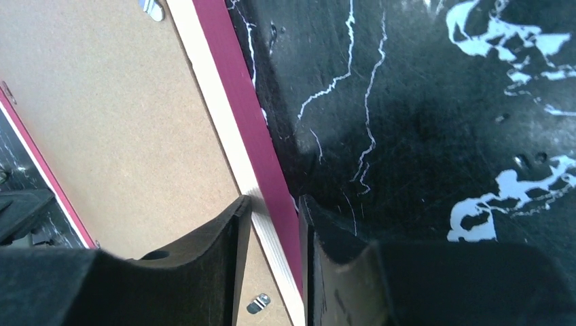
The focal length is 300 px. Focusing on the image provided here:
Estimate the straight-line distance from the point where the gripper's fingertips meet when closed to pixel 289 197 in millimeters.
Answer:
12

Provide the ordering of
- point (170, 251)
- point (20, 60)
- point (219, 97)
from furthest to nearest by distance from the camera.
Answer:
point (20, 60)
point (219, 97)
point (170, 251)

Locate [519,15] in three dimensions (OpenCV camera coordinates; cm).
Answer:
(6.5, -4.3, 8.2)

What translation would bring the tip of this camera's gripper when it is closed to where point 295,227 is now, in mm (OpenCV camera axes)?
(12, 16, 11)

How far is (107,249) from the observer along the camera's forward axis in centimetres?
34.8

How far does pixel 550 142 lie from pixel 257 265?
0.163 meters

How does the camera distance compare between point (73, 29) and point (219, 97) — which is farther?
point (73, 29)

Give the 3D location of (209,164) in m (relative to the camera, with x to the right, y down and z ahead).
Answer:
(-0.047, -0.001, 0.177)

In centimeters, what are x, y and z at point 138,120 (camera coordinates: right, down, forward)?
(-10.2, -3.1, 19.8)

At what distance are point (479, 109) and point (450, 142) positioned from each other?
0.047 feet

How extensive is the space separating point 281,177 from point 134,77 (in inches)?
4.46

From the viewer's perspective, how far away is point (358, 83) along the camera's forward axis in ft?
0.377

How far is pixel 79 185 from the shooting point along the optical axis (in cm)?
30.5

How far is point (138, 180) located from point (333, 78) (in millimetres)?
185

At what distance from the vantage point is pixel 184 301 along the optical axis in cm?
6.3

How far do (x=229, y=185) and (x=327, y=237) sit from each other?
9.9 centimetres

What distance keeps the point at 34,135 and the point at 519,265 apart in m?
0.412

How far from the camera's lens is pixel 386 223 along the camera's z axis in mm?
135

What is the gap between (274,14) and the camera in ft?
0.399

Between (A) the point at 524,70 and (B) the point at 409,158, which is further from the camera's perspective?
(B) the point at 409,158

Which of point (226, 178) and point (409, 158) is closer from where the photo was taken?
point (409, 158)

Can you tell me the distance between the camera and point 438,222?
12.1 centimetres

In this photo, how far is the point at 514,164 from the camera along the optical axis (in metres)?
0.098

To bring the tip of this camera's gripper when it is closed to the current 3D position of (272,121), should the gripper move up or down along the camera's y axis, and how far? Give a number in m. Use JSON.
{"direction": "up", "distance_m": 0.040}

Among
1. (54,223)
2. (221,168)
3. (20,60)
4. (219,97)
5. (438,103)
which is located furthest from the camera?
(54,223)

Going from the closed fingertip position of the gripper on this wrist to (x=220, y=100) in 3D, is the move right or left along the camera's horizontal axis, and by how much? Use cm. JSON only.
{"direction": "left", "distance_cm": 2.4}

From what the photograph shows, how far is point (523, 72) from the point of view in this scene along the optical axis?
3.42 inches
